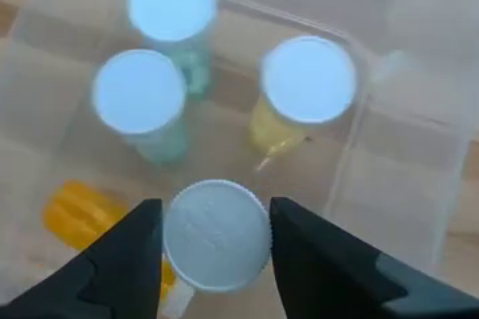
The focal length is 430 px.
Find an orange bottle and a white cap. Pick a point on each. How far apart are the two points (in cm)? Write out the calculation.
Orange bottle: pixel (81, 212), depth ~ 17.1 cm
White cap: pixel (307, 67), depth ~ 12.7 cm
Difference across the image ~ 9.2 cm
Depth difference = 17.1 - 12.7 = 4.4 cm
Straight-line distance = sqrt(difference across the image**2 + depth difference**2) = sqrt(9.2**2 + 4.4**2) = 10.2 cm
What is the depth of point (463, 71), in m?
0.193
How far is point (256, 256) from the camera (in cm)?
9.9
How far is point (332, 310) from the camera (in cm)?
7.1
